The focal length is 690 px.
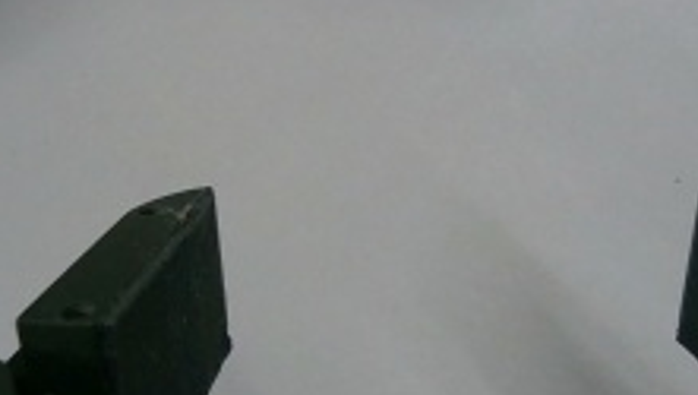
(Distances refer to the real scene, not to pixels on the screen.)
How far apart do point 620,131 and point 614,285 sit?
0.044m

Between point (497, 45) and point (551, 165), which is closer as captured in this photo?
point (551, 165)

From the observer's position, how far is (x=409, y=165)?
7.44 inches

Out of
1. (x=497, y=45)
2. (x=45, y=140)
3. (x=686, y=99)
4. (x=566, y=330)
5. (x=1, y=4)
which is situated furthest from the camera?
(x=1, y=4)

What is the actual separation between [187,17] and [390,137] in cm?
11.4

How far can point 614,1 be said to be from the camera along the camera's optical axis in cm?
19.7

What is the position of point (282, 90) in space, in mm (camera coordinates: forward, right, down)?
(226, -21, -34)

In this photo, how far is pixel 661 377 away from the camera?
0.433ft

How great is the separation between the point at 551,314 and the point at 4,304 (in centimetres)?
16.2

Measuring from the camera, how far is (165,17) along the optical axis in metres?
0.274

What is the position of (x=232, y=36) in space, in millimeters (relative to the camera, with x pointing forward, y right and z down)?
(253, -41, -57)

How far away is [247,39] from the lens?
248 mm

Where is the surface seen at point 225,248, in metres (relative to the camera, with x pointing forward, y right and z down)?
(0.195, -0.034, 0.014)

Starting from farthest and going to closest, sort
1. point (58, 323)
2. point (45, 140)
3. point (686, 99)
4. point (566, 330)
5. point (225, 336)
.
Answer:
point (45, 140)
point (686, 99)
point (566, 330)
point (225, 336)
point (58, 323)

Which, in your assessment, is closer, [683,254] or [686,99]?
[683,254]

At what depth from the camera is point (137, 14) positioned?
282 mm

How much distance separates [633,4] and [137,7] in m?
0.189

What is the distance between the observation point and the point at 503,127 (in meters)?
0.185

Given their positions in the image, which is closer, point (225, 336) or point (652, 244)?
point (225, 336)

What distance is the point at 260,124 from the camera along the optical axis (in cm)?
22.0

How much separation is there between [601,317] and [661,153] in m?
0.046

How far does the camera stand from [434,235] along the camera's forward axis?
17.3 centimetres
